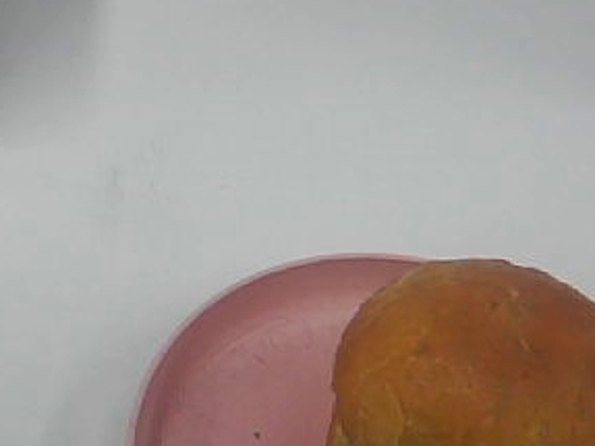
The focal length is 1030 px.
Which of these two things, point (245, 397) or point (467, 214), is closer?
point (245, 397)

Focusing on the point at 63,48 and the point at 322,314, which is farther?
the point at 63,48

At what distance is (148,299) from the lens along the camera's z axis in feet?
1.51

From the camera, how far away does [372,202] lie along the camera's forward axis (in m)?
0.52

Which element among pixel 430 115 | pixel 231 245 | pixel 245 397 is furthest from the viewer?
pixel 430 115

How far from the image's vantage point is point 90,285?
46.6 centimetres

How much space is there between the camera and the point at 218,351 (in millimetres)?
422

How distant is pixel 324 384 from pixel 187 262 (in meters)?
0.10

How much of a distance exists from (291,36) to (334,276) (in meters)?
0.22

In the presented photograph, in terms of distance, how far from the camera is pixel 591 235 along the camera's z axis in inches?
20.23

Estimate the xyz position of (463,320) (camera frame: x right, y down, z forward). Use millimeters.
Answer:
(50, 29, 315)

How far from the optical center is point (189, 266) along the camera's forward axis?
0.48 meters

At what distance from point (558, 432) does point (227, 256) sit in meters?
0.22

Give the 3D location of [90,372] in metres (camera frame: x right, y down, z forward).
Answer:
(-0.087, 0.063, 0.431)

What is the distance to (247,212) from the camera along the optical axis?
507 mm

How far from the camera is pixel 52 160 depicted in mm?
524

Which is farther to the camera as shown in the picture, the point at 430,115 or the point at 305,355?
the point at 430,115

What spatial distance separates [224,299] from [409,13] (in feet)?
0.94

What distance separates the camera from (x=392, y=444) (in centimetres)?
31.6

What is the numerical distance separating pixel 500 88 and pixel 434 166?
0.08 m

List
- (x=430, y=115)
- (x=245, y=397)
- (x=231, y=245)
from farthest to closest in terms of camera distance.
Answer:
1. (x=430, y=115)
2. (x=231, y=245)
3. (x=245, y=397)

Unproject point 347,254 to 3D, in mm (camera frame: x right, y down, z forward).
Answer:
(21, 13, 447)

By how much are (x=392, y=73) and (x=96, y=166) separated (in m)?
0.18
